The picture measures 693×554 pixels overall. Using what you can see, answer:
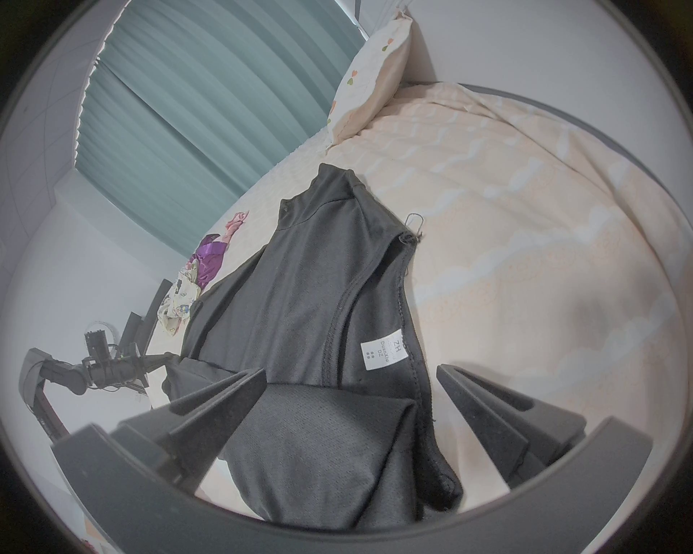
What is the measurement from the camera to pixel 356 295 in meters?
0.147

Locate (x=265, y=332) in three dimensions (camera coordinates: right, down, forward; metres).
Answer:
(-0.086, 0.059, 0.189)

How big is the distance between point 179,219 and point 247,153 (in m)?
1.269

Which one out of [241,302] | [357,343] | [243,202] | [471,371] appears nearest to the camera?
[471,371]

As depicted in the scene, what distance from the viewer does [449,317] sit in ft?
0.341

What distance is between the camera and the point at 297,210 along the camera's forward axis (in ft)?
1.015

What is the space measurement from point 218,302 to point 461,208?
390mm

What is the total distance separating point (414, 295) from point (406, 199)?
0.359 ft

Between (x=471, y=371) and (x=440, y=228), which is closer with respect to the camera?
(x=471, y=371)

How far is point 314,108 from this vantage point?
1.047 metres

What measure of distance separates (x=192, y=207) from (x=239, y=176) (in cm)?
72.9

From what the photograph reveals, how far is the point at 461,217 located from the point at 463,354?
0.338 ft

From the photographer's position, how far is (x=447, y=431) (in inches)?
2.78

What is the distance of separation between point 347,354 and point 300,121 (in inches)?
62.87

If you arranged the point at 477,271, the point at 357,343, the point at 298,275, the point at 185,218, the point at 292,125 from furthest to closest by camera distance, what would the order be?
the point at 185,218 > the point at 292,125 > the point at 298,275 > the point at 357,343 > the point at 477,271

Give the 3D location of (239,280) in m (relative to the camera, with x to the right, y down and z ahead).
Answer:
(-0.186, 0.006, 0.304)

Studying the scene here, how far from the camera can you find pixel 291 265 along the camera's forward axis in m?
0.223

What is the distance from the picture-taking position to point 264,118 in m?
1.063

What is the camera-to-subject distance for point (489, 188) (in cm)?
13.2

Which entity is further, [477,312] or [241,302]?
[241,302]

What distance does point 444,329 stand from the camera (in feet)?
0.337

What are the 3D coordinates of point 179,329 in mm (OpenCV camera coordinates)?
(-555, 177, 487)

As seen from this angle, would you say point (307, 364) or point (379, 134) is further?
point (379, 134)
